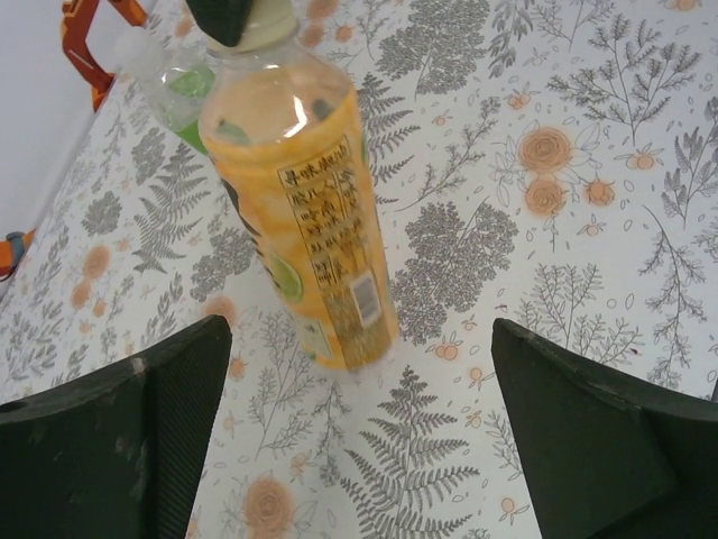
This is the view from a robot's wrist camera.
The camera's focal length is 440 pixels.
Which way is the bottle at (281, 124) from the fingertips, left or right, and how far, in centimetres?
2.7 cm to the left, approximately.
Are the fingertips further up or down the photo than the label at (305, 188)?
In the photo, the fingertips appear further down.
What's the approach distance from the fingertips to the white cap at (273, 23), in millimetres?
Looks like 61 mm.
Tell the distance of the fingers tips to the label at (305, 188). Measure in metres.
It's 0.054 m.
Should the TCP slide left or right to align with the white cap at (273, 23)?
The answer is left.
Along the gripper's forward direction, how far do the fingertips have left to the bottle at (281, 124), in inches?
Approximately 2.0 in.
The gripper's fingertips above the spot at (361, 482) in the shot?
Yes.
